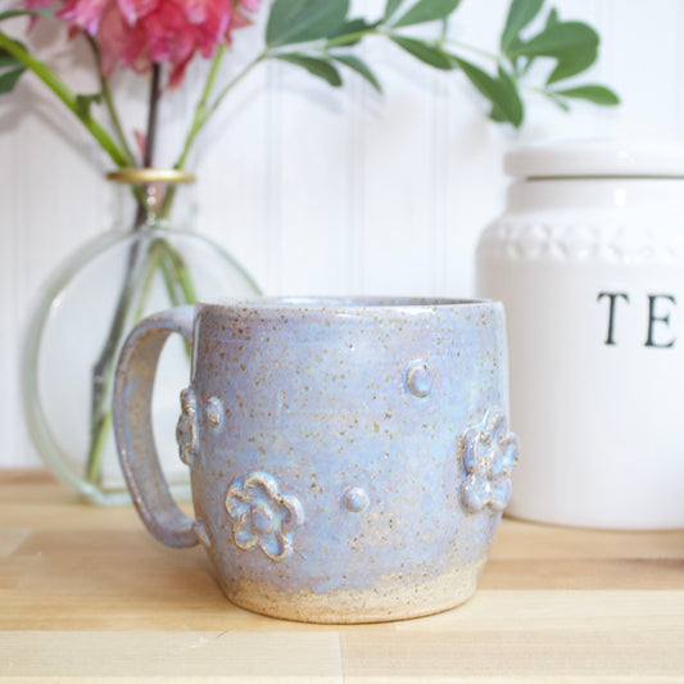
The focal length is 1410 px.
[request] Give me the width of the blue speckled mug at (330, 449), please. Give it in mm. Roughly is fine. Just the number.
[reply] 111
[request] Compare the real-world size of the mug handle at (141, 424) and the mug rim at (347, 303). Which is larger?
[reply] mug rim
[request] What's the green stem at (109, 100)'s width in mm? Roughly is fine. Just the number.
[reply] 4
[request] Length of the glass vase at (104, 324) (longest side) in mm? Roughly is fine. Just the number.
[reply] 124
